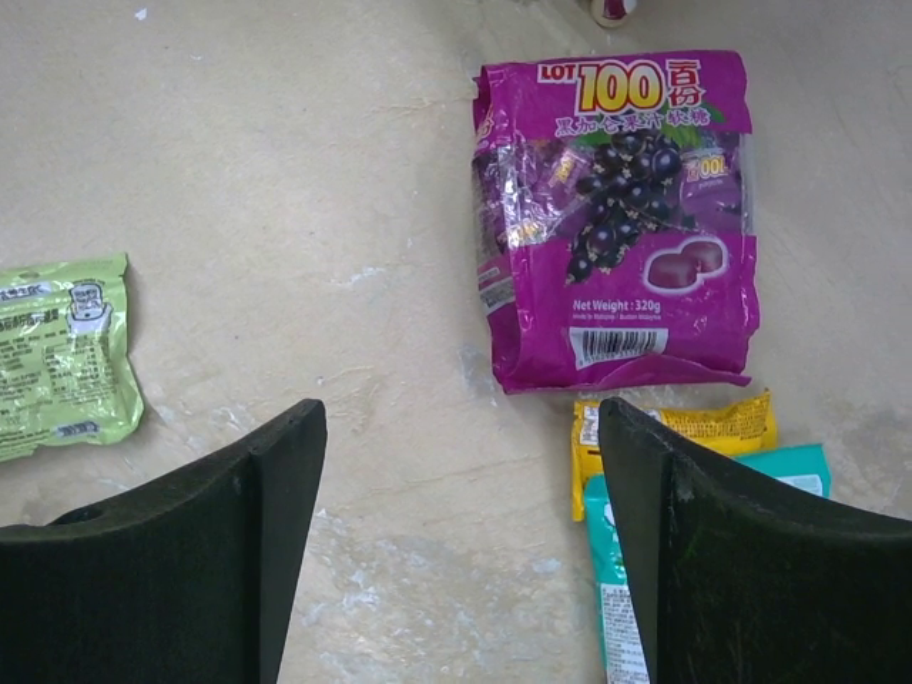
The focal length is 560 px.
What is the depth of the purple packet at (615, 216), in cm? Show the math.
True span ≈ 16.1 cm
Edge pixels: (609, 58), (622, 386)
Apparent span = √((622 - 609)² + (386 - 58)²) = 328 px
Depth = focal length · true span / apparent span = 560 · 16.1 / 328 = 27.5 cm
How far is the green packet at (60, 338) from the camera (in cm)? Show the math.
True span ≈ 9.3 cm
Edge pixels: (52, 263), (72, 442)
Apparent span = √((72 - 52)² + (442 - 263)²) = 180 px
Depth = focal length · true span / apparent span = 560 · 9.3 / 180 = 28.9 cm
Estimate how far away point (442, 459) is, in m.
0.306
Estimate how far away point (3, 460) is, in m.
0.284
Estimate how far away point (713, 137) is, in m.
0.263
